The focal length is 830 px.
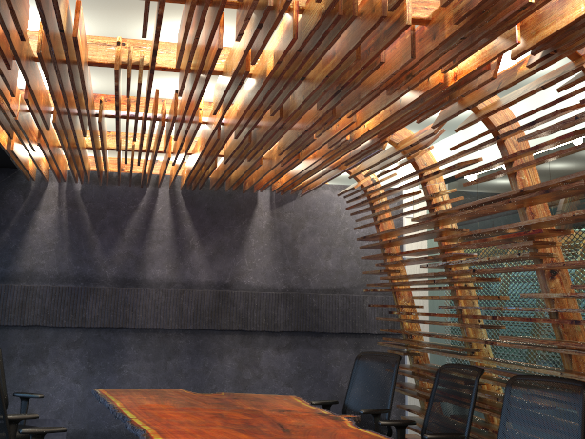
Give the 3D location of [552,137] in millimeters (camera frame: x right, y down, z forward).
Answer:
(2312, -724, 7452)

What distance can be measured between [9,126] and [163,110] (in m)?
1.43

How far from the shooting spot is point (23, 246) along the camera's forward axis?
9917 mm

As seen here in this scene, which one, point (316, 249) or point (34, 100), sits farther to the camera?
point (316, 249)

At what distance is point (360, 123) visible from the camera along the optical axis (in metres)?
6.22

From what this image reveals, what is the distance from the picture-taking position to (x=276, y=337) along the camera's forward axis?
410 inches

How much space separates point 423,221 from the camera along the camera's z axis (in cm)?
725

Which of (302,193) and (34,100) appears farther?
(302,193)

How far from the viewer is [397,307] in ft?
27.7

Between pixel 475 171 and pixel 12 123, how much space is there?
142 inches

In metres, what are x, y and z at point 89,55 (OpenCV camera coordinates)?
(-1.32, -1.05, 5.33)

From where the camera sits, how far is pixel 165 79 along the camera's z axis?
298 inches

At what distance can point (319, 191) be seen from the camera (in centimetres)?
1068

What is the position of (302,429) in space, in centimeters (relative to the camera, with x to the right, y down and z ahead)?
(6, 136, 590)

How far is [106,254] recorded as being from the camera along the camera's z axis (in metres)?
10.1

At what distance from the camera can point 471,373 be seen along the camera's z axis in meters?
6.20

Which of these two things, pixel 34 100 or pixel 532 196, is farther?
pixel 34 100

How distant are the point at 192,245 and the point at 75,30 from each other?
621 cm

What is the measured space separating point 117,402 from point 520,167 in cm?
376

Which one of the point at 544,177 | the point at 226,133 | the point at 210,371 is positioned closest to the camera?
the point at 226,133

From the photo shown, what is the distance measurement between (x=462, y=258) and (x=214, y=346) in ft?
13.6

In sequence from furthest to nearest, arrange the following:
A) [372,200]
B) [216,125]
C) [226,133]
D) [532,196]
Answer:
[372,200] → [226,133] → [216,125] → [532,196]

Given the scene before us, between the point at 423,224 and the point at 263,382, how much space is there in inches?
152
